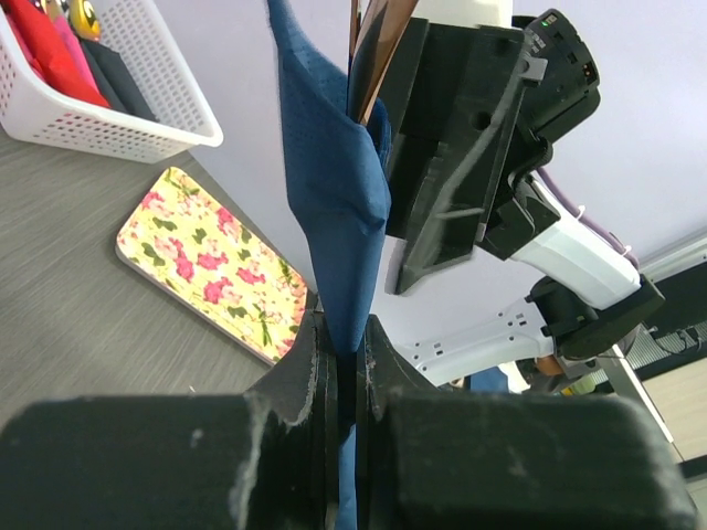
[request] How much distance separates the camera from the surface at (144, 266)?
A) 163 mm B) 287 mm C) 504 mm
[reply] C
[request] Is the distance from the camera to the surface at (278, 188) smaller than the distance from the camera to the surface at (204, 208)?
A) Yes B) No
[reply] B
[request] How much distance separates the camera from the surface at (197, 135)?
A) 557 mm B) 289 mm C) 150 mm D) 1075 mm
[reply] A
[request] Give the depth of the surface at (149, 375) relative to the camera.
A) 781 mm B) 441 mm
[reply] B
[request] Report the depth difference of the surface at (225, 190) with respect to the surface at (192, 334).
A) 505 mm B) 277 mm
[reply] B
[request] What is the Euclidean distance between the surface at (204, 208) and the surface at (192, 334)?
A) 224 mm B) 456 mm C) 320 mm D) 649 mm
[reply] A
